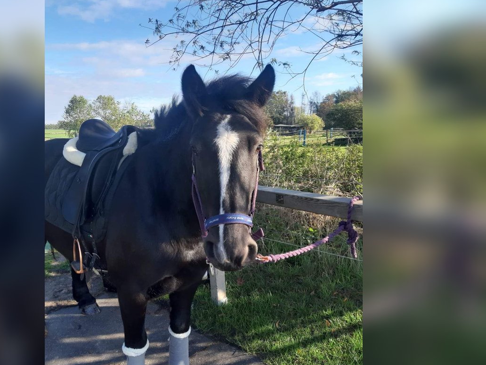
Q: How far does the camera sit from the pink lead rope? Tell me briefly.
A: That's 1.35m.
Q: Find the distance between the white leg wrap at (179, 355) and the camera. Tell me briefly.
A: The white leg wrap at (179, 355) sits about 1.55m away.
